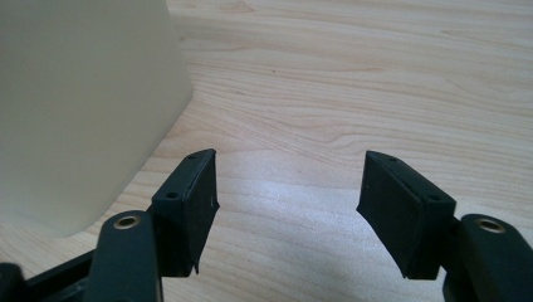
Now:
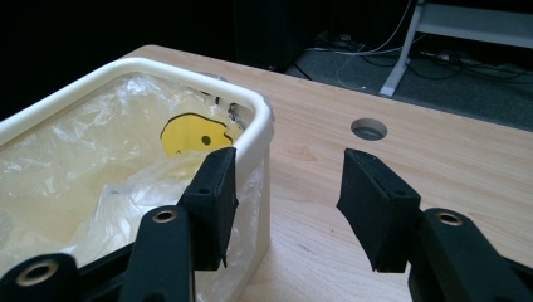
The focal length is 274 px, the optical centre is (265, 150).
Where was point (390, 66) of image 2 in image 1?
out of view
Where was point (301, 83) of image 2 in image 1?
out of view
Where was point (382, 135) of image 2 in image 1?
out of view
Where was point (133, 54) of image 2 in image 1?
out of view
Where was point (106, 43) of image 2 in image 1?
out of view
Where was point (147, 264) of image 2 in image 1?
on the gripper
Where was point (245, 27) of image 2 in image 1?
out of view
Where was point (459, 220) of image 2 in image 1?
on the gripper
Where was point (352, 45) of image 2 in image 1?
out of view
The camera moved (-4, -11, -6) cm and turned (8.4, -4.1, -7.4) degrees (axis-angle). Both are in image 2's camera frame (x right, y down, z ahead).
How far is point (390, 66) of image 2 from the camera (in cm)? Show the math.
In image 1: out of view, so can't triangulate
Depth by eye ≈ 173.8 cm
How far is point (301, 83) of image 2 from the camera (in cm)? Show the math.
In image 1: out of view, so can't triangulate
Depth by eye ≈ 48.3 cm
